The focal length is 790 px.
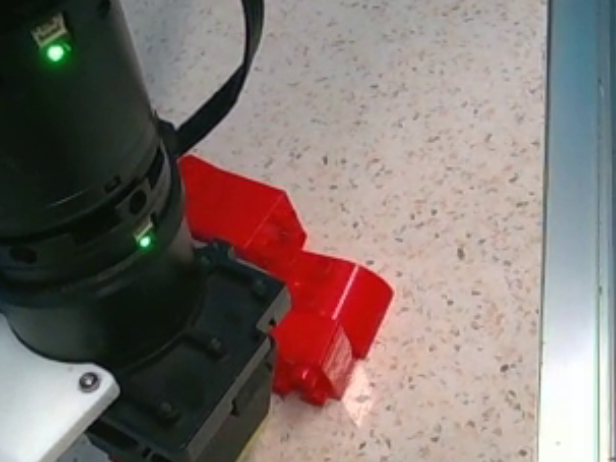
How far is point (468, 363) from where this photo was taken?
0.301m

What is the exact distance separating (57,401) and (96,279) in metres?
0.036

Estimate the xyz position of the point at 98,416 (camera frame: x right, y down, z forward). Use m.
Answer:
(-0.055, 0.049, 0.203)

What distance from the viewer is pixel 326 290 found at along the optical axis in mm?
312

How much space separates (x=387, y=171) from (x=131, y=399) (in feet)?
0.632

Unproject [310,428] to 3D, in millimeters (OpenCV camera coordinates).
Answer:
(1, 76, 302)

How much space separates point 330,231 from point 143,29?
0.208m

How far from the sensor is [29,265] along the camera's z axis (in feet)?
0.582

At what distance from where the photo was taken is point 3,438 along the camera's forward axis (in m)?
0.188

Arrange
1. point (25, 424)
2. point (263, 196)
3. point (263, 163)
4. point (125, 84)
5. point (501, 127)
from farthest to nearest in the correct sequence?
point (263, 163), point (501, 127), point (263, 196), point (25, 424), point (125, 84)

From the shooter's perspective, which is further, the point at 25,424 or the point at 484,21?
the point at 484,21

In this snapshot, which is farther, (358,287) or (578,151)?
(578,151)

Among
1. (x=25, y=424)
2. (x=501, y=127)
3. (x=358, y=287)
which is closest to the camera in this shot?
(x=25, y=424)

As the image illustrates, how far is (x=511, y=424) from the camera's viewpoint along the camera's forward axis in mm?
283

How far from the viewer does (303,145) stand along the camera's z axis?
0.389 m

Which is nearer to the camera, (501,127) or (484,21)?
(501,127)

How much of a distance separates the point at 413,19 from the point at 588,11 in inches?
3.29

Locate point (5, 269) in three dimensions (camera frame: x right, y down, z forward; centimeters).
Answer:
(-7.1, 0.9, 18.0)

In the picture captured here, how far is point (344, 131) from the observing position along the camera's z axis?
1.271 ft

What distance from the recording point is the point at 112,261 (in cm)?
18.5

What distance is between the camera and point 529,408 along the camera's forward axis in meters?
0.284

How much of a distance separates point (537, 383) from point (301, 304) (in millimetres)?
92

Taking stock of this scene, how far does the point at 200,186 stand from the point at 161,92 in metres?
0.104
